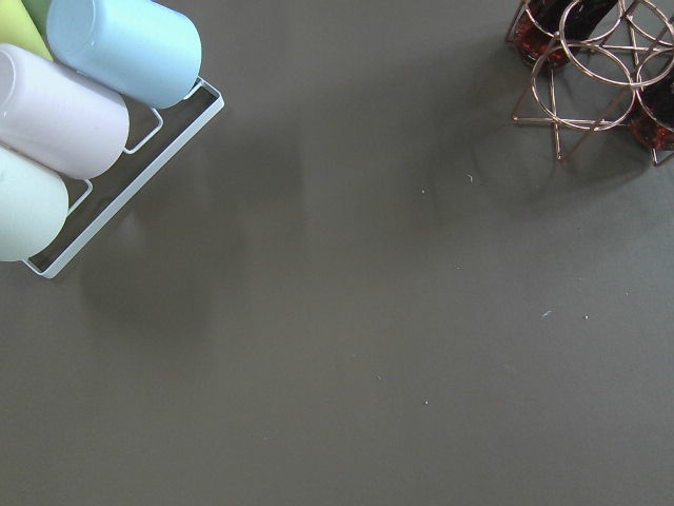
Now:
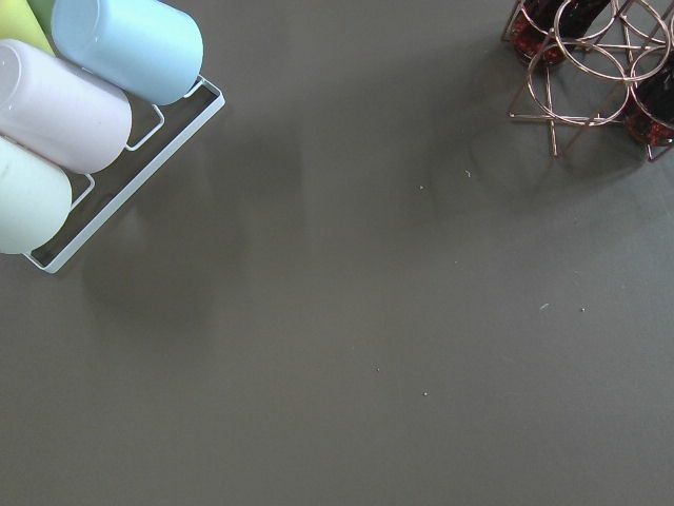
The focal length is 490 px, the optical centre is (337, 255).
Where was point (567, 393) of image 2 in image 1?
[569, 402]
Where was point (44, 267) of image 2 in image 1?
[42, 272]
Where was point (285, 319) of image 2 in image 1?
[285, 326]
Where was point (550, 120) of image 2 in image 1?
[554, 124]
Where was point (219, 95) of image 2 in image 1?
[218, 96]
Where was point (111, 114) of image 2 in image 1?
[108, 119]
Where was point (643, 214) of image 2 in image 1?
[648, 220]
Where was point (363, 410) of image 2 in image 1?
[364, 418]
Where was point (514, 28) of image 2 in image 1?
[518, 29]
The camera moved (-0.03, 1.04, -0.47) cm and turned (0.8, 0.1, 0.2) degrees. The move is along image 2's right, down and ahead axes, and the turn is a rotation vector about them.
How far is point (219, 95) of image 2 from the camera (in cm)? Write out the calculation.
Match in image 1: (218, 96)
Lens distortion: small
Without the rotation = (218, 96) rotated by (-0.8, -0.1, -0.2) degrees = (217, 104)
Disparity in y = 104 − 95 = 9 px, too small to triangulate
Estimated depth ≈ 47.4 cm
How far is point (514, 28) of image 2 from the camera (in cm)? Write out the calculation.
Match in image 1: (518, 29)
Lens distortion: small
Without the rotation = (518, 29) rotated by (-0.8, -0.1, -0.2) degrees = (515, 37)
Disparity in y = 37 − 28 = 9 px, too small to triangulate
Estimated depth ≈ 48.1 cm
